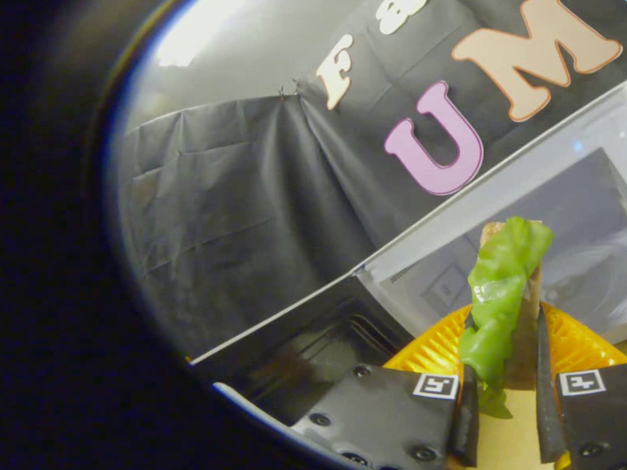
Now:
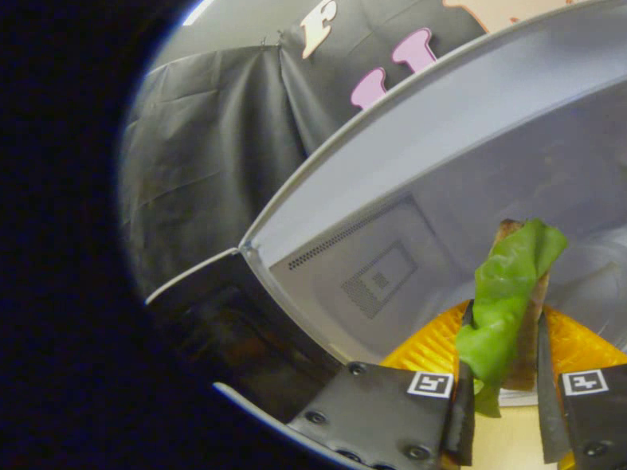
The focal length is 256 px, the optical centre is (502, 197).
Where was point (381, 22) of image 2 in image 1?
[399, 74]
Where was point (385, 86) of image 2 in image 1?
[416, 136]
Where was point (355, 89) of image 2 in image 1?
[388, 139]
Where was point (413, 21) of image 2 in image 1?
[429, 73]
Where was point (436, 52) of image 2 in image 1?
[456, 103]
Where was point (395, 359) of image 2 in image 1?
on the gripper
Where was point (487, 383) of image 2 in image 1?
on the gripper
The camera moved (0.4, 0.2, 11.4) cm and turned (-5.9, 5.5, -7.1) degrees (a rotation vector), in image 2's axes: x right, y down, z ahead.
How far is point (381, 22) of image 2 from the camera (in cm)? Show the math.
Match in image 1: (399, 74)
Lens distortion: too large to triangulate
Depth ≈ 46.6 cm
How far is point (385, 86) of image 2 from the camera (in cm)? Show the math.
Match in image 1: (416, 136)
Lens distortion: too large to triangulate
Depth ≈ 52.0 cm
